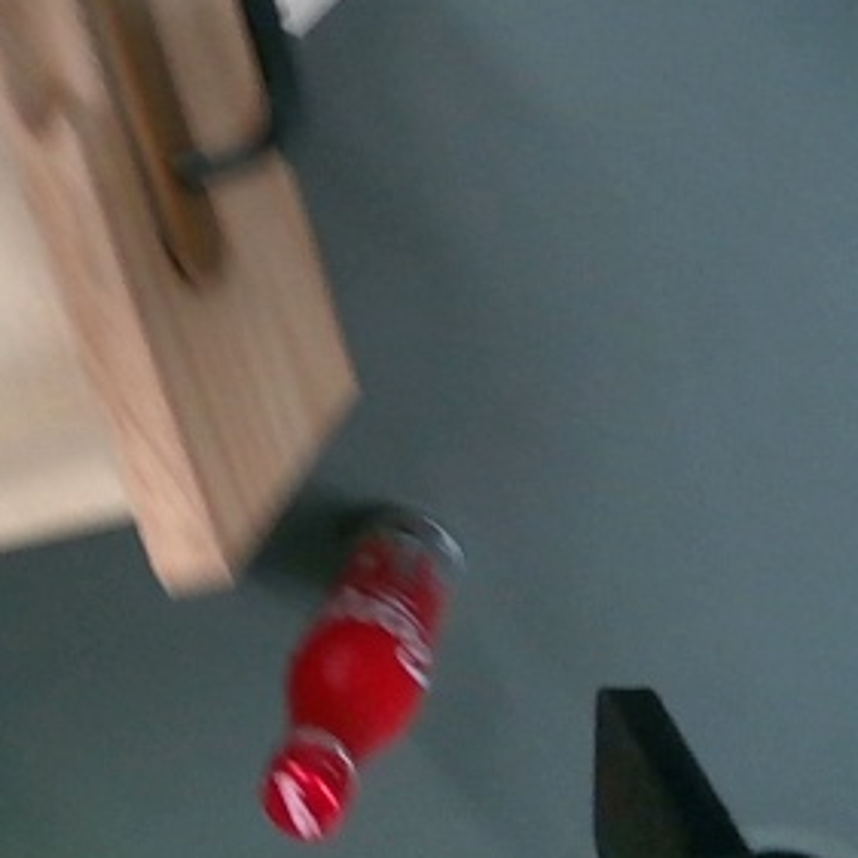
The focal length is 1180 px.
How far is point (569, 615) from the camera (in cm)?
54.6
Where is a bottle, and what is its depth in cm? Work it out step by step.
Pixel: (361, 667)
Endpoints: (301, 648), (416, 704)
Apparent span = √((416 - 301)² + (704 - 648)²) = 128 px
Physical span ≈ 4.8 cm
Depth = focal length × physical span / apparent span = 1180 × 4.8 / 128 = 44.2 cm
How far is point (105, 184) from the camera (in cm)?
22.2
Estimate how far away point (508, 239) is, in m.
0.513
